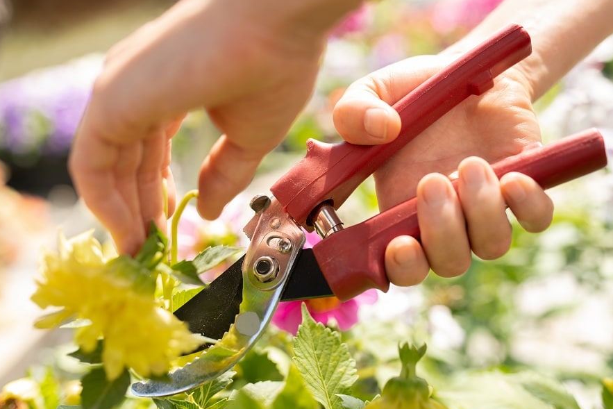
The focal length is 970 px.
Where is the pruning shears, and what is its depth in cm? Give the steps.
Position in the image: (348, 245)
Edges: (131, 388), (528, 52)
Apparent span = √((528 − 131)² + (388 − 52)²) = 520 px
Real span ≈ 21.6 cm
Depth = focal length × real span ÷ apparent span = 970 × 21.6 ÷ 520 = 40.3 cm
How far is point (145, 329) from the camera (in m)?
0.313
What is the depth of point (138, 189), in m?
0.381
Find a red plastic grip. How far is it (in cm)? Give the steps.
Position in the image: (373, 234)
Edges: (321, 269), (600, 137)
Apparent span = √((600 − 321)² + (269 − 137)²) = 309 px
Real span ≈ 12.2 cm
Depth = focal length × real span ÷ apparent span = 970 × 12.2 ÷ 309 = 38.3 cm
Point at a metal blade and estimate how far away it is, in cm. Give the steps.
Position in the image: (228, 295)
Edges: (175, 315), (321, 271)
Apparent span = √((321 − 175)² + (315 − 271)²) = 152 px
Real span ≈ 6.3 cm
Depth = focal length × real span ÷ apparent span = 970 × 6.3 ÷ 152 = 40.2 cm
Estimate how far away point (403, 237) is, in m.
0.377
